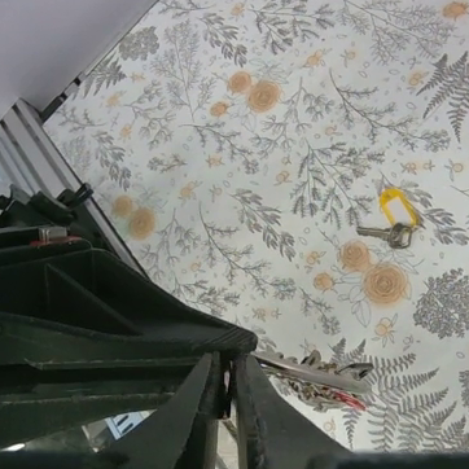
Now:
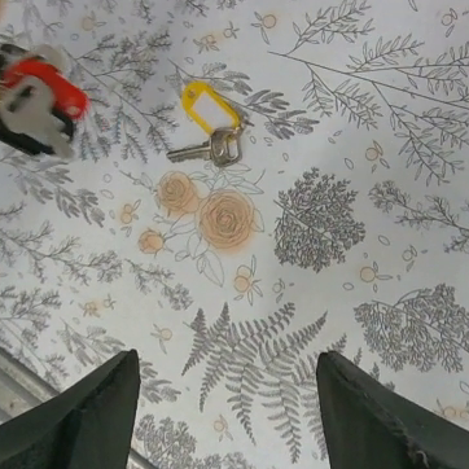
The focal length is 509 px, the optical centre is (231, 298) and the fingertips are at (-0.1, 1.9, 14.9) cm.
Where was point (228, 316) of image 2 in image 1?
[363, 349]
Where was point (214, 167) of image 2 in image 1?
[387, 247]
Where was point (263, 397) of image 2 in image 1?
[370, 415]
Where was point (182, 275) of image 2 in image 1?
[338, 311]
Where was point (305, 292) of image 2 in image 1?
[426, 349]
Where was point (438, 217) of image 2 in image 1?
out of view
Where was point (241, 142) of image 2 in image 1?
[412, 236]
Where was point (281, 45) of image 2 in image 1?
[461, 185]
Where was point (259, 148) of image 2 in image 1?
[424, 244]
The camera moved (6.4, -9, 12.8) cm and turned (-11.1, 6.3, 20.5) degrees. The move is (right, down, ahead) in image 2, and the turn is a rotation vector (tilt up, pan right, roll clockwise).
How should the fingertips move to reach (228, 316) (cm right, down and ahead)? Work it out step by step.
Same point in image 1: (363, 349)
Lens distortion: small
With the camera's turn undone = (363, 349) rotated by (11.1, -6.3, -20.5) degrees = (298, 213)
Shift in y = 213 - 316 = -103 px
Pixels from centre = 213 - 298 = -85 px
Depth = (focal length * move down - pixels from centre * move ahead) / shift = (509 * (-9) - (-85) * 12.8) / (-103) = (-4581 - (-1088)) / (-103) = -3493 / (-103) = 33.9 cm
Right of the camera = (x - centre x) * depth / focal length = (228 - 231) * 33.9 / 509 = -0.2 cm
Down from the camera = (y - centre y) * depth / focal length = (316 - 298) * 33.9 / 509 = 1.2 cm
Offset = (right, down, depth) - fingertips = (-0.2, 1.2, 33.9) - (-0.1, 1.9, 14.9) = (-0.1, -0.7, 19.0) cm
Would closing now pinch that exact spot? no
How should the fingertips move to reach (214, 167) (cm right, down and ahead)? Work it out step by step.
Same point in image 1: (387, 247)
Lens distortion: small
With the camera's turn undone = (387, 247) rotated by (11.1, -6.3, -20.5) degrees = (289, 105)
Shift in x = 289 - 214 = 75 px
Pixels from centre = 289 - 231 = 58 px
Depth = (focal length * move right - pixels from centre * move ahead) / shift = (509 * 6.4 - 58 * 12.8) / 75 = (3257.6 - 742.4) / 75 = 2515.2 / 75 = 33.5 cm
Right of the camera = (x - centre x) * depth / focal length = (214 - 231) * 33.5 / 509 = -1.1 cm
Down from the camera = (y - centre y) * depth / focal length = (167 - 298) * 33.5 / 509 = -8.6 cm
Offset = (right, down, depth) - fingertips = (-1.1, -8.6, 33.5) - (-0.1, 1.9, 14.9) = (-1.0, -10.5, 18.6) cm
Would closing now pinch that exact spot? no
